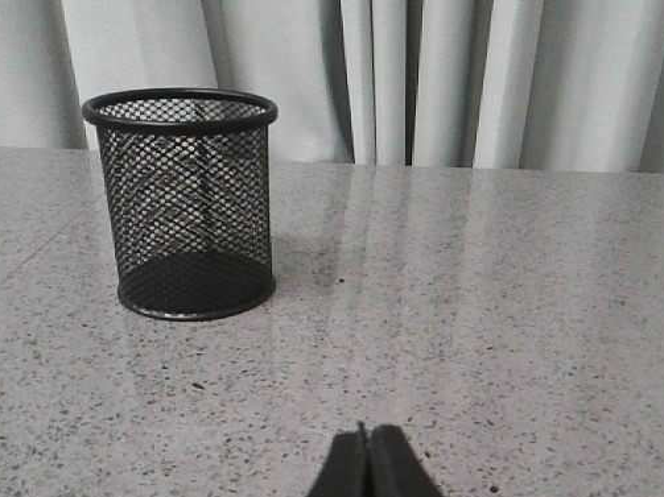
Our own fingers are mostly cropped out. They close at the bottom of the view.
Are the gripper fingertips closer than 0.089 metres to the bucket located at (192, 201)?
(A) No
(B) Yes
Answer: (A) No
